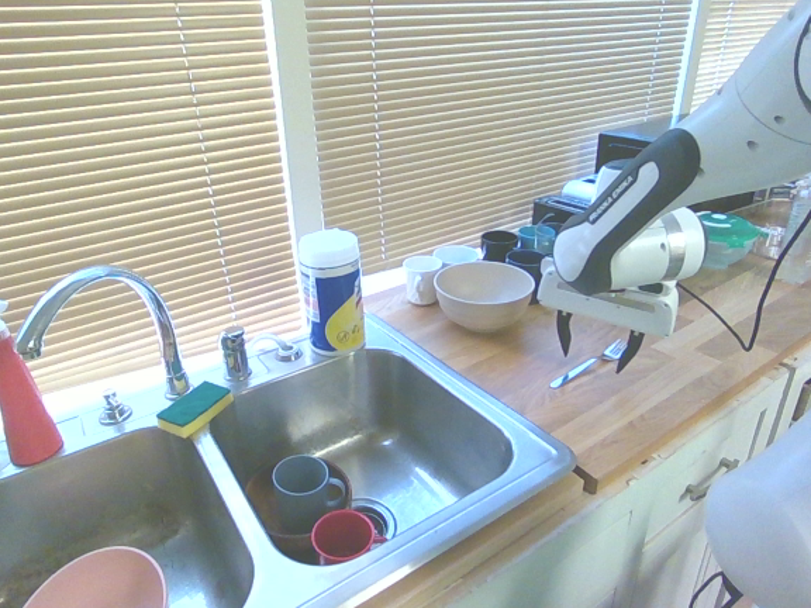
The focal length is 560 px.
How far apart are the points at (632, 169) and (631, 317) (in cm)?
33.1
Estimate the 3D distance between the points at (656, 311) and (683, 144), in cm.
35.6
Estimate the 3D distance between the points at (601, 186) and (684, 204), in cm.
20.3
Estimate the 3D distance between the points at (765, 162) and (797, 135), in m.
0.031
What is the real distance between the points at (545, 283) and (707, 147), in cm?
39.9
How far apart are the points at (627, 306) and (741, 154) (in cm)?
37.3
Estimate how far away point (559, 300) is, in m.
0.876
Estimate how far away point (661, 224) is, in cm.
66.0
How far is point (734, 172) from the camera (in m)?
0.493
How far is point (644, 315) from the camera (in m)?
0.808
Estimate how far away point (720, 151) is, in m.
0.491
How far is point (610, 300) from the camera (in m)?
0.829
